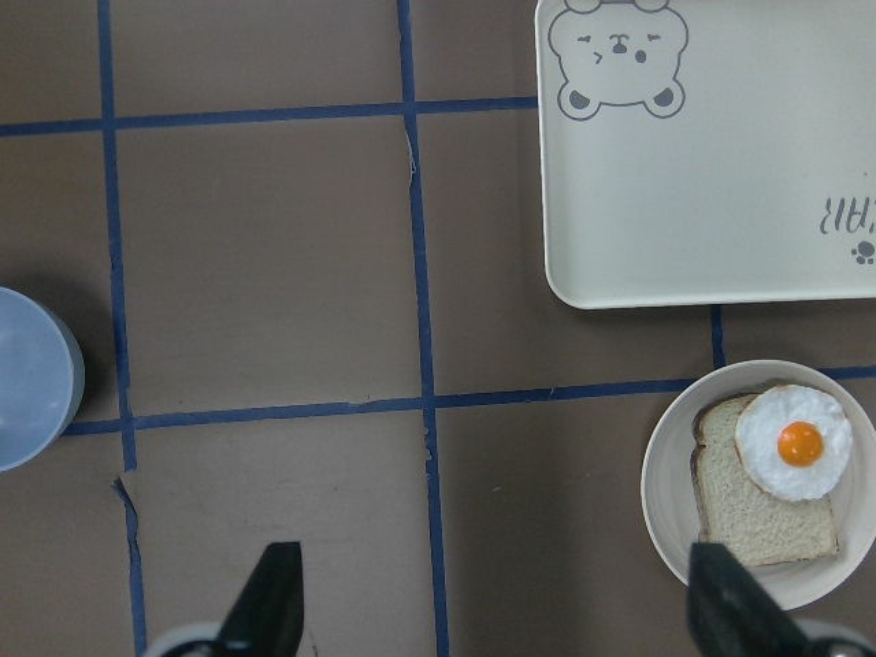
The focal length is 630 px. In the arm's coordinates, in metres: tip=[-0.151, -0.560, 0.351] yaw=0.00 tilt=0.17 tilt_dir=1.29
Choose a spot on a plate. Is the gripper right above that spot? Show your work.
Plate: at (665, 494)
Where the gripper would land: (441, 422)
Gap right in the picture ~ 0.179 m
Gap up in the picture ~ -0.062 m
Picture right, in the arm's axes = (cos(yaw), sin(yaw)) = (cos(0.00), sin(0.00)) = (1.000, 0.000)
Picture up, in the arm's axes = (-sin(yaw), cos(yaw)) = (0.000, 1.000)
Move = gap right * picture right + gap up * picture up = 0.179 * (1.000, 0.000) + (-0.062) * (0.000, 1.000) = (0.179, -0.062) m
Target = tip + move = (-0.151, -0.560) + (0.179, -0.062) = (0.028, -0.622) m
Distance to move = sqrt(0.179**2 + (-0.062)**2) = 0.189 m
Lined up (within 0.02 m)? 0.189 >= 0.02, so no
